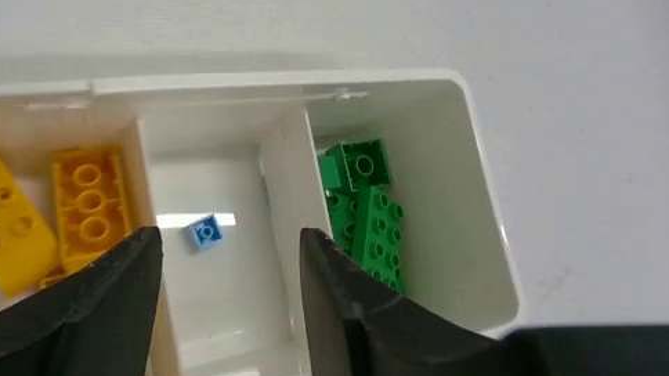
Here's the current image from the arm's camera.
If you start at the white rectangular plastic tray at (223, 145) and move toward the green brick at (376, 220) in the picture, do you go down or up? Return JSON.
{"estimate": "down"}

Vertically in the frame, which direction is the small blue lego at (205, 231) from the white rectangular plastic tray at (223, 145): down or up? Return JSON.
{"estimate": "down"}

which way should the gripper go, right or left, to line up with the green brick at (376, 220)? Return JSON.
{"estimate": "right"}

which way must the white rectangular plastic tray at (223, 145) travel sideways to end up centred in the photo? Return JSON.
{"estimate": "right"}

